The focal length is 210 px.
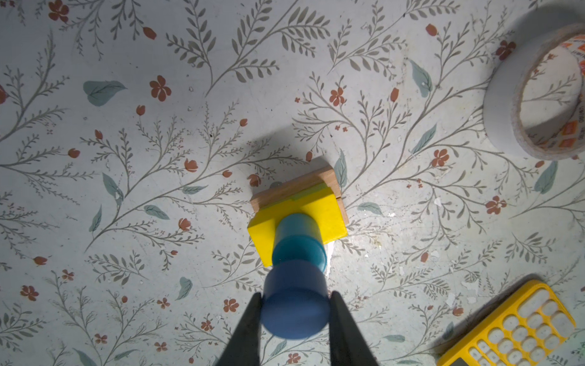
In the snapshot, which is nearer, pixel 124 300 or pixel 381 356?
pixel 124 300

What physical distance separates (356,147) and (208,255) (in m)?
0.170

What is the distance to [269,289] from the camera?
3.49 inches

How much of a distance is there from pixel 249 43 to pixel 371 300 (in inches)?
10.02

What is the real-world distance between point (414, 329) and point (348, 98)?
244mm

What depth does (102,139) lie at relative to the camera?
181mm

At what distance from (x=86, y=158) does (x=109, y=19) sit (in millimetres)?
105

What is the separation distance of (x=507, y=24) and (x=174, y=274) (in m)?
0.353

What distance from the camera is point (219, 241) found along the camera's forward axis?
206 millimetres

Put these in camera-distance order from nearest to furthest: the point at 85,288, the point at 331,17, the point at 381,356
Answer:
the point at 331,17 → the point at 85,288 → the point at 381,356

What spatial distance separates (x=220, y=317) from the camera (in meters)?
0.227

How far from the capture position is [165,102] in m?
0.175

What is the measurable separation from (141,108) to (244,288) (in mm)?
179

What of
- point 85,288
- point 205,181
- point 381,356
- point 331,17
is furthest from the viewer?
point 381,356

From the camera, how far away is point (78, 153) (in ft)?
0.603

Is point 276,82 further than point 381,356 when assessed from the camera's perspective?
No

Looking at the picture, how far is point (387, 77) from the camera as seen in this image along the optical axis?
0.173 meters

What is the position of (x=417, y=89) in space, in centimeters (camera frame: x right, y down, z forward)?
(10.4, -7.2, 17.5)

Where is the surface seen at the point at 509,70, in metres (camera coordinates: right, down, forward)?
(0.166, -0.081, 0.161)

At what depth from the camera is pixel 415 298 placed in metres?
0.226

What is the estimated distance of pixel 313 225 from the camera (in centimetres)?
12.7

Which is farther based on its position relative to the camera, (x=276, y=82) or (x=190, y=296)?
(x=190, y=296)

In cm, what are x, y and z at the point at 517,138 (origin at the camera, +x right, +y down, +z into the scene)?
(17.4, -3.2, 16.2)
